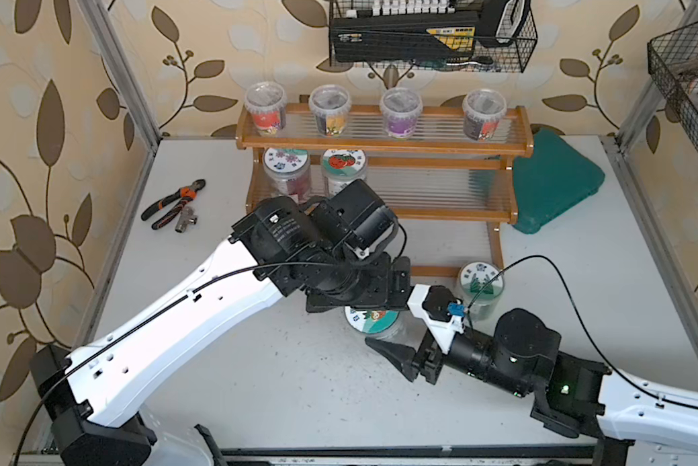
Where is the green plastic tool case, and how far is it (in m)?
(550, 179), 0.764 m
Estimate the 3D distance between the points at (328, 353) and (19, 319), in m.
0.51
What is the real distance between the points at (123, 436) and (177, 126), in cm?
90.6
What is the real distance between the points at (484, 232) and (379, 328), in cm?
48.5
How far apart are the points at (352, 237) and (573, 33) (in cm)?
79.1
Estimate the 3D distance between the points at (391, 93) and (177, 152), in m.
0.64
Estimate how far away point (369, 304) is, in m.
0.58
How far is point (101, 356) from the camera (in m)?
0.40
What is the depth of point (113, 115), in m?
1.11
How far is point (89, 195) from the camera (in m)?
1.00
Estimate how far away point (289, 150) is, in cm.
88.2
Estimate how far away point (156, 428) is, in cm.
52.1
